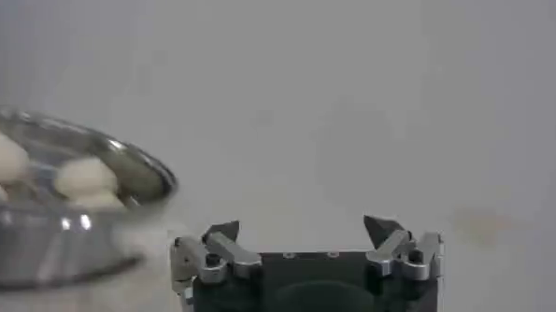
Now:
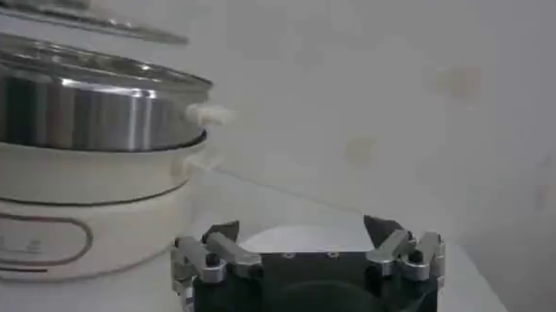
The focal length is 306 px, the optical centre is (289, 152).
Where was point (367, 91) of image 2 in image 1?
[365, 205]
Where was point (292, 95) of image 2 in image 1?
[283, 193]
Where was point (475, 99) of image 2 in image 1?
[492, 242]
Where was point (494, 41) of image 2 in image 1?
[521, 179]
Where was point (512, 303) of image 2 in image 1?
out of view
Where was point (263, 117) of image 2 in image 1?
[248, 209]
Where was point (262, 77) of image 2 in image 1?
[254, 166]
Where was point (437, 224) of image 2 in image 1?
out of view
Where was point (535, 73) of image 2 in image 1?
out of view
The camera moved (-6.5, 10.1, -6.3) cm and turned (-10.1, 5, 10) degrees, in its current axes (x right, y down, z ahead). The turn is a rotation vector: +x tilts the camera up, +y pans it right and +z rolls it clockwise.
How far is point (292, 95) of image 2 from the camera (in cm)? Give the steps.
In image 1: (283, 193)
Lens distortion: small
With the camera's turn undone = (283, 193) rotated by (10.1, -5, -10) degrees = (259, 142)
Parallax in y = 142 - 95 = 47 px
Pixels from centre = 142 - 152 = -10 px
Depth = (focal length · move down - pixels from centre · move ahead) / parallax = (306 · 10.1 - (-10) · (-6.3)) / 47 = (3090.6 - 63) / 47 = 3027.6 / 47 = 64.4 cm
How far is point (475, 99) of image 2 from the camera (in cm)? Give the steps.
In image 1: (492, 242)
Lens distortion: small
With the camera's turn undone = (492, 242) rotated by (10.1, -5, -10) degrees = (458, 152)
Parallax in y = 152 - 99 = 53 px
Pixels from centre = 152 - 152 = 0 px
Depth = (focal length · move down - pixels from centre · move ahead) / parallax = (306 · 10.1 - 0 · (-6.3)) / 53 = (3090.6 - 0) / 53 = 3090.6 / 53 = 58.3 cm
